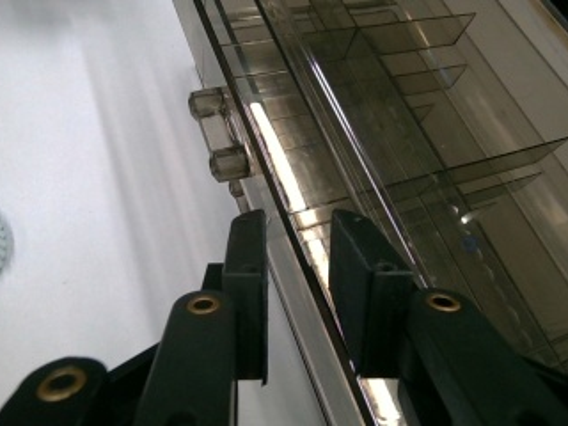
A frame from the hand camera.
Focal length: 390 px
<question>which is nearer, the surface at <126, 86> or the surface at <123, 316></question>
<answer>the surface at <123, 316></answer>
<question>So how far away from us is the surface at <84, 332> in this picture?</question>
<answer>approx. 172 mm</answer>
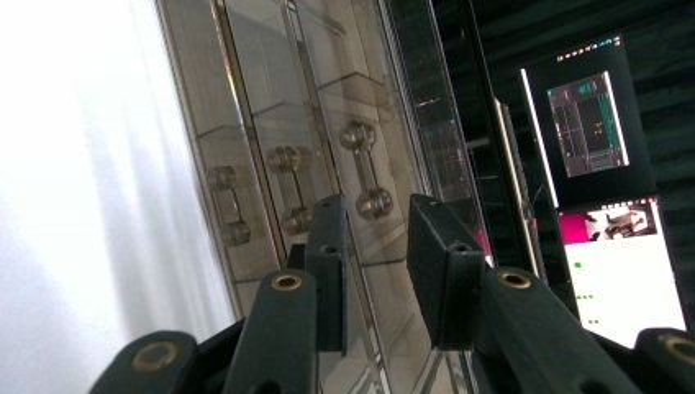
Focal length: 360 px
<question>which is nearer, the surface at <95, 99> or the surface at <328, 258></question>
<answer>the surface at <328, 258></answer>
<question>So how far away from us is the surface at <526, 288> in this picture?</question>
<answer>approx. 66 mm</answer>
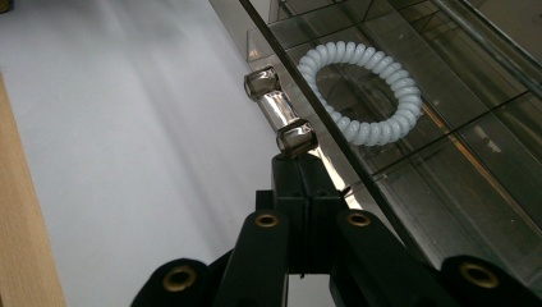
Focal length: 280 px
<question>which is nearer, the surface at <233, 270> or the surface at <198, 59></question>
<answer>the surface at <233, 270></answer>
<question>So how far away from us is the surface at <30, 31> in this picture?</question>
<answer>approx. 210 mm</answer>
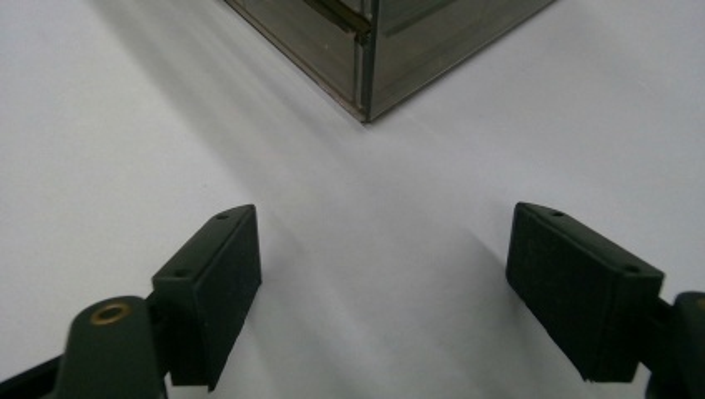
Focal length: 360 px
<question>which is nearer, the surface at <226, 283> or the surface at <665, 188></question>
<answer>the surface at <226, 283></answer>
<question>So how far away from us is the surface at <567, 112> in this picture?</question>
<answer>approx. 136 mm</answer>
